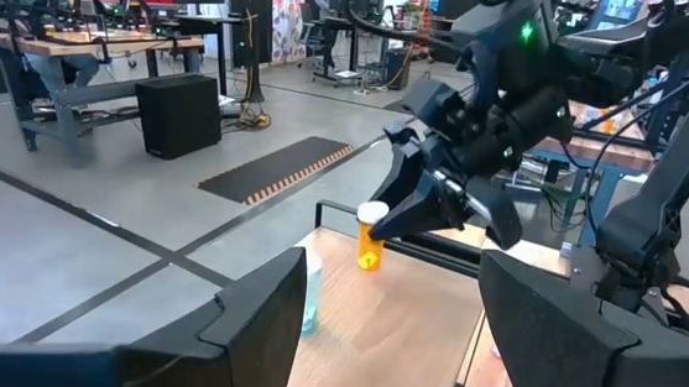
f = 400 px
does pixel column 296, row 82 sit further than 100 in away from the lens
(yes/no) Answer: Yes
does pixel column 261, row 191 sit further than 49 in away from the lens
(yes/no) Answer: Yes
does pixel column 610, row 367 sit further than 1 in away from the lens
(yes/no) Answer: Yes
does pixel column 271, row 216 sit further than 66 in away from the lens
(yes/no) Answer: Yes
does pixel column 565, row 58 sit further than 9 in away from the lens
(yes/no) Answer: Yes
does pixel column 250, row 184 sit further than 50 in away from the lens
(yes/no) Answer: Yes
